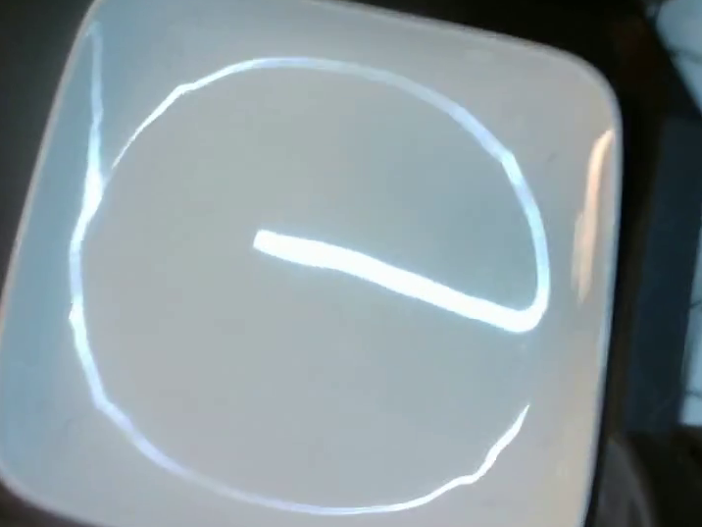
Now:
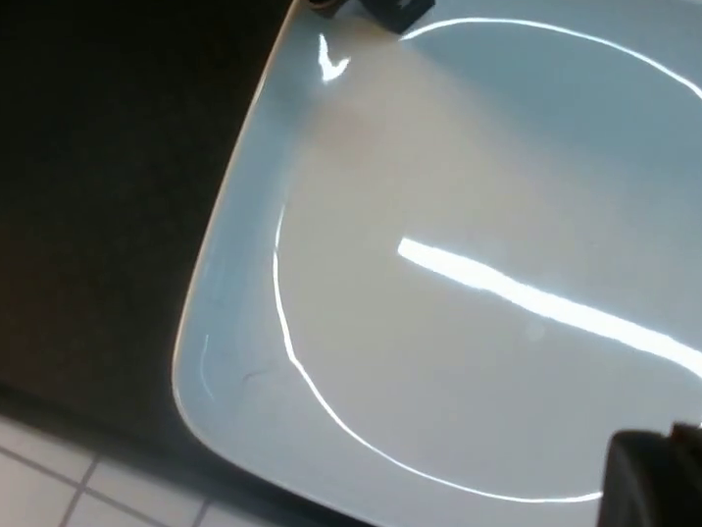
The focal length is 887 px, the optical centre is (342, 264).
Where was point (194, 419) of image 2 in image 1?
[13, 472]
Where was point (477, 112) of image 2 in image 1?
[272, 144]
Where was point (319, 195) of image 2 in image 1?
[124, 237]
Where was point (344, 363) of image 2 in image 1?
[161, 399]
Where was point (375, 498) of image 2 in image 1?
[199, 526]
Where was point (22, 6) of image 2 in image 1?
out of view
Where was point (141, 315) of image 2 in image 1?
out of view
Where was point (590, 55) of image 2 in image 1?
[373, 84]
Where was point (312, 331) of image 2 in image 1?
[127, 371]
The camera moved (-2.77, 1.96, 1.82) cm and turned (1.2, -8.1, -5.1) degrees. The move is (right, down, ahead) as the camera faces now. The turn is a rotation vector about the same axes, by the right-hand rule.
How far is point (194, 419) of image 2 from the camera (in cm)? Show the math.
Match in image 1: (13, 472)
Lens distortion: small
With the camera's turn undone = (13, 472) rotated by (-1.2, 8.1, 5.1) degrees = (131, 459)
Parallax in x = 131 − 194 = -63 px
Pixels from centre = 131 − 342 = -211 px
Depth = (focal length × move right − pixels from centre × move ahead) ÷ parallax = (887 × (-2.77) − (-211) × 1.82) ÷ (-63) = (-2456.99 − (-384.02)) ÷ (-63) = -2072.97 ÷ (-63) = 32.9 cm
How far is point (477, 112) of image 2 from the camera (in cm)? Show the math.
Match in image 1: (272, 144)
Lens distortion: small
With the camera's turn undone = (272, 144) rotated by (-1.2, 8.1, 5.1) degrees = (408, 163)
Parallax in x = 408 − 477 = -69 px
Pixels from centre = 408 − 342 = 66 px
Depth = (focal length × move right − pixels from centre × move ahead) ÷ parallax = (887 × (-2.77) − 66 × 1.82) ÷ (-69) = (-2456.99 − 120.12) ÷ (-69) = -2577.11 ÷ (-69) = 37.3 cm
